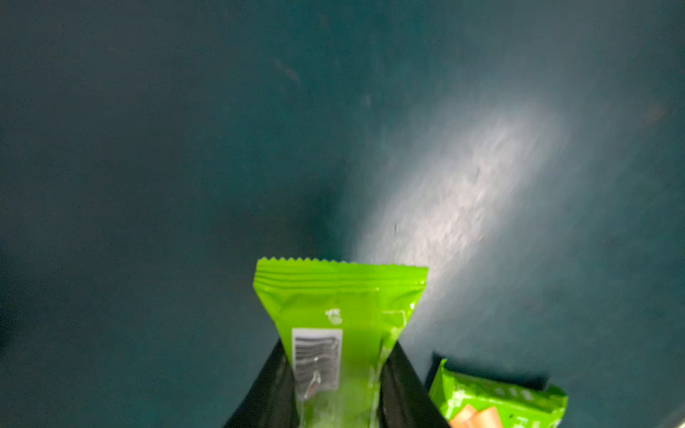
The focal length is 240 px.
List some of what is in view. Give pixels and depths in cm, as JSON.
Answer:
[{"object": "green cookie packet", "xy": [335, 315], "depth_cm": 6.9}]

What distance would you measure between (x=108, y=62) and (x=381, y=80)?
125mm

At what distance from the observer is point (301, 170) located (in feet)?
0.39

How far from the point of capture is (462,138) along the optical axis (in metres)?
0.12

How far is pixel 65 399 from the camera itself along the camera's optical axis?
0.15 m

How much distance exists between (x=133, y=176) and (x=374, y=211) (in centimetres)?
12.3

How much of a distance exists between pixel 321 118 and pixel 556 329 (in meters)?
0.17

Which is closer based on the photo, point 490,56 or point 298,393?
point 298,393

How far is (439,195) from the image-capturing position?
4.81 inches

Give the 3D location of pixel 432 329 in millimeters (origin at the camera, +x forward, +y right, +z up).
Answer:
(140, 55, -67)

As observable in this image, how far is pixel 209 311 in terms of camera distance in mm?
138

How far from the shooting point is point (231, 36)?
0.11 m

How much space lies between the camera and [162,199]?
12.4 cm

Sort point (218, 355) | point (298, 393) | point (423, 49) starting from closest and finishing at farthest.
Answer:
point (298, 393), point (423, 49), point (218, 355)

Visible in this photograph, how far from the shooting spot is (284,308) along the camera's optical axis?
0.07 metres

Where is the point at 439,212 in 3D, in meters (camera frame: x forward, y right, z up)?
(0.124, 0.052, -0.003)

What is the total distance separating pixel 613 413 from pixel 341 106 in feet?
0.80

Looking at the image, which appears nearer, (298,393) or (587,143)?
(298,393)
